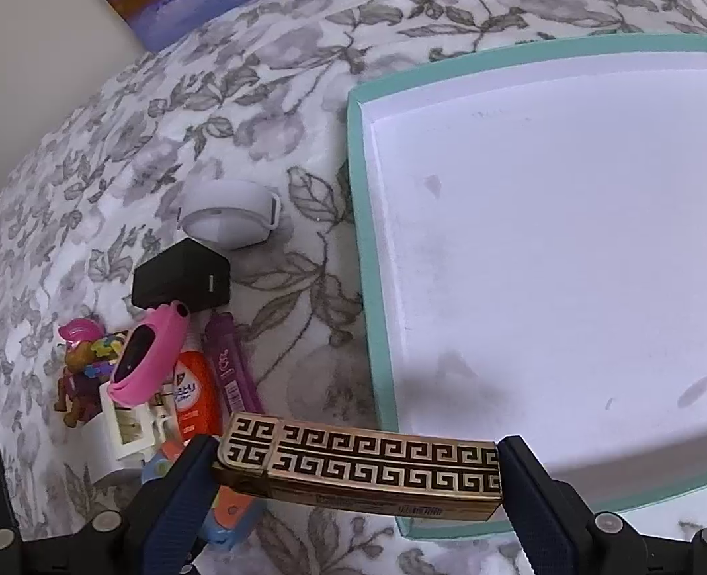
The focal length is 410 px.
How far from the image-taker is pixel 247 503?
0.171 meters

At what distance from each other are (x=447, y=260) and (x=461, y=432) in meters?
0.081

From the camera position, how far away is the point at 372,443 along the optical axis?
0.104 metres

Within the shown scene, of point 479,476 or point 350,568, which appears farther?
point 350,568

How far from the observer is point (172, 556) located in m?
0.069

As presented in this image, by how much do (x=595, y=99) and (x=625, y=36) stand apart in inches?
1.98

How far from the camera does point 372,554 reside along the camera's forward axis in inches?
6.25

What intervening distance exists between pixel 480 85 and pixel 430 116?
0.119 feet

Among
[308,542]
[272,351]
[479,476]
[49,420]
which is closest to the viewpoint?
[479,476]

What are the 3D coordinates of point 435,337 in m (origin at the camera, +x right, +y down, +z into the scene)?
(0.037, 0.023, 0.182)

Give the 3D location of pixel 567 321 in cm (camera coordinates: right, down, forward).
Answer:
(9.5, 1.3, 16.2)

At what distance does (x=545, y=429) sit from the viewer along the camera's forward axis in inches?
5.94

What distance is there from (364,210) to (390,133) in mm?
72

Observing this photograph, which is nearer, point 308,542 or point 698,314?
point 698,314

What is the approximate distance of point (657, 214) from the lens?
0.159 metres

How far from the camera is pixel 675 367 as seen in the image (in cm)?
13.6

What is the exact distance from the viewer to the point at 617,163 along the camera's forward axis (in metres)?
0.175

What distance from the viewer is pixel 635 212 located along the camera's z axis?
0.164 m

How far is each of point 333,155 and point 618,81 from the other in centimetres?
18.9

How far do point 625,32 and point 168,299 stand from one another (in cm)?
35.8

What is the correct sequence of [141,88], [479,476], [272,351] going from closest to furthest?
[479,476] → [272,351] → [141,88]

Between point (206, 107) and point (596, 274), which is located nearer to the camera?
point (596, 274)

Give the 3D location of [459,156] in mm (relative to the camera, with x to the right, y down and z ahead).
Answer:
(57, -72, 210)
